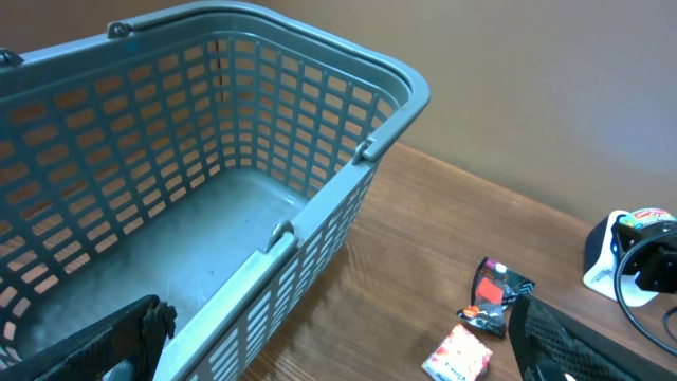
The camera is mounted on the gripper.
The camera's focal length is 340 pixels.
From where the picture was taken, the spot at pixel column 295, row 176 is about 53.8 centimeters away.
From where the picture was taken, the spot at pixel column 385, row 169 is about 68.0 centimeters away.
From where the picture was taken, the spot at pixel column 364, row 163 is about 25.0 centimeters away.
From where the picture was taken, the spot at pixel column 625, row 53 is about 49.7 centimeters away.
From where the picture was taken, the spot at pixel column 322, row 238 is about 31.7 centimeters away.
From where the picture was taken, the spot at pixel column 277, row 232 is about 18.2 centimeters away.
